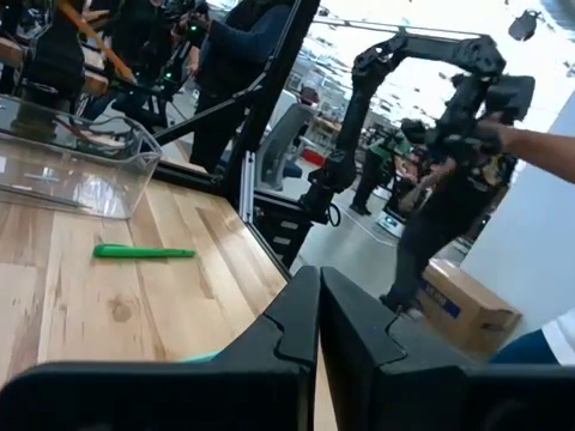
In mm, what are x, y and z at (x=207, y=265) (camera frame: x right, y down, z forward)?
(-109, 68, 534)

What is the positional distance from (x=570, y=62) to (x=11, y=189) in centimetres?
436.4

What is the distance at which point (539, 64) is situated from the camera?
11.828 ft

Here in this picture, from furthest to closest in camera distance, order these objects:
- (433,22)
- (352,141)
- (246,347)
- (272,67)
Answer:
(433,22)
(352,141)
(272,67)
(246,347)

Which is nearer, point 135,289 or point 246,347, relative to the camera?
point 246,347

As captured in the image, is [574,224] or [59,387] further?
[574,224]

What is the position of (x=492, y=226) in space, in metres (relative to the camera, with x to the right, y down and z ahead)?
(1.760, 0.098, 3.300)

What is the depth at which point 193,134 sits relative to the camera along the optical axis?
2.653ft

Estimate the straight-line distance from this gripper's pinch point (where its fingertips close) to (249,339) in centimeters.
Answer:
4.7

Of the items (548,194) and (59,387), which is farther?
(548,194)

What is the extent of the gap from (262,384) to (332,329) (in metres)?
0.053

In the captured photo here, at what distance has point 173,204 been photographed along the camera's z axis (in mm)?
679

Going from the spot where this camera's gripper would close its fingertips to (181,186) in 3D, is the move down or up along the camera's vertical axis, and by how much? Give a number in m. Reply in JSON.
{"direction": "up", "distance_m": 0.079}

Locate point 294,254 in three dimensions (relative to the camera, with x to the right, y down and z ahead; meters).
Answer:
(0.017, 0.098, 0.981)

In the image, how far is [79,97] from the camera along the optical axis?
25.82 inches

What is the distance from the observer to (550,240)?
9.619 feet

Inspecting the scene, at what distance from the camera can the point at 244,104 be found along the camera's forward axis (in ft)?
2.540

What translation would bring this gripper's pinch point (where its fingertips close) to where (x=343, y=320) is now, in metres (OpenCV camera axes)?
(0.001, 0.001, -0.032)

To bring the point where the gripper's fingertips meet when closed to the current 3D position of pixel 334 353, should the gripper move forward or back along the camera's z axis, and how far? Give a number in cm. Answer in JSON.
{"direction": "back", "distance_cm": 2.5}

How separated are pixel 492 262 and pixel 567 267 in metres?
0.537

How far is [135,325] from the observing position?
0.367 metres

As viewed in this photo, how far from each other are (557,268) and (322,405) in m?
3.178

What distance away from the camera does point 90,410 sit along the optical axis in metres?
0.035

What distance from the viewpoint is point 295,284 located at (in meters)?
0.091

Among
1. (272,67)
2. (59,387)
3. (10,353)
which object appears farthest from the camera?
(272,67)

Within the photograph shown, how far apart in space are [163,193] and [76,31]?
0.950ft

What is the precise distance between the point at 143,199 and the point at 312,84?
4.258 metres
